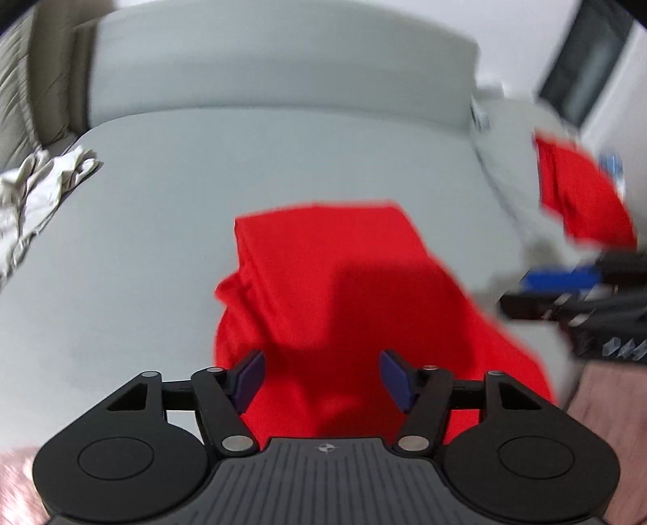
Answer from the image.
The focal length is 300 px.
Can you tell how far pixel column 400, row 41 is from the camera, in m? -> Looks like 0.463 m.
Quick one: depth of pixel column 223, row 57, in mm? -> About 448 mm from the camera.
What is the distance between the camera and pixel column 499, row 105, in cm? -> 52.1 cm, roughly.
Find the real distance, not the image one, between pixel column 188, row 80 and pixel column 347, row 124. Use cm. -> Roughly 34.4 cm in a straight line.
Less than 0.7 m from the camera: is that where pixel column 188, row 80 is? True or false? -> True
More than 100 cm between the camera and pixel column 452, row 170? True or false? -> False
